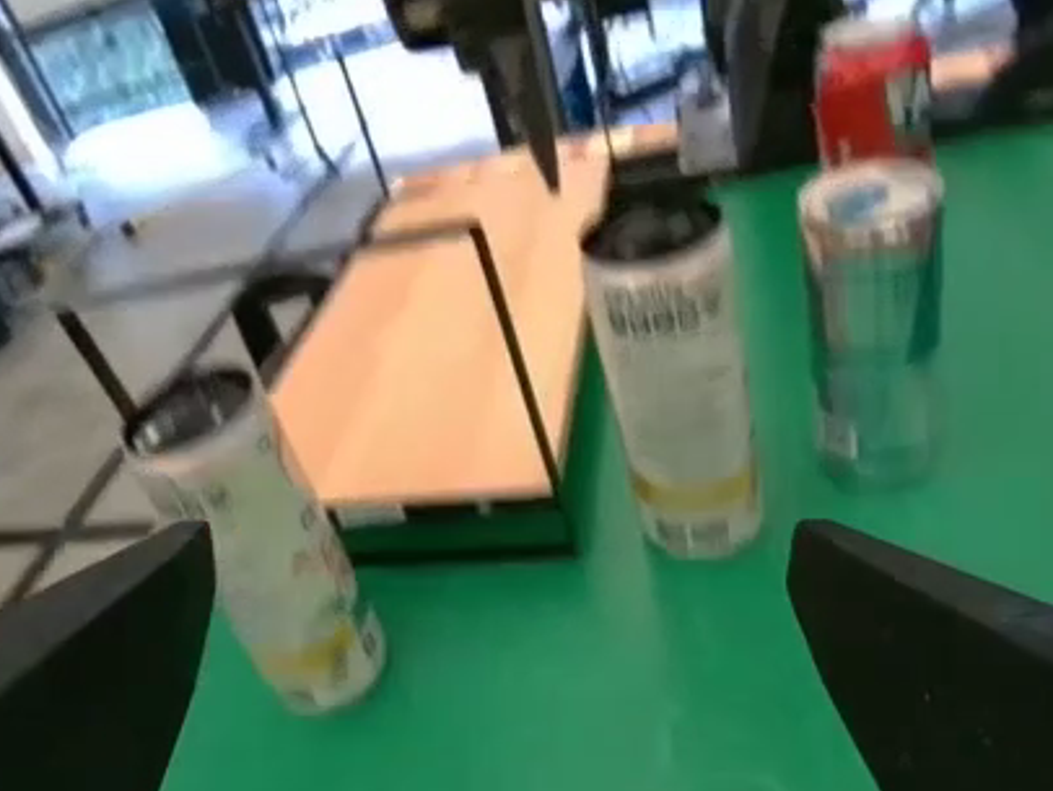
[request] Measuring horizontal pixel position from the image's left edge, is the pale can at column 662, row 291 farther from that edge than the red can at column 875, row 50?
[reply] No.
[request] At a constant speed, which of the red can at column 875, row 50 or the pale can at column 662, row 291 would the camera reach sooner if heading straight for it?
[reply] The pale can.
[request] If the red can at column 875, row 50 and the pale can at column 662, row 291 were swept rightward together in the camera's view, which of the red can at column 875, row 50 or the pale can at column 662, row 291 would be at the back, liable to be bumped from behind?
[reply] The pale can.
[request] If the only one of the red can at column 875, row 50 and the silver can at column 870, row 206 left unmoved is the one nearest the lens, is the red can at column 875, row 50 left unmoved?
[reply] No.
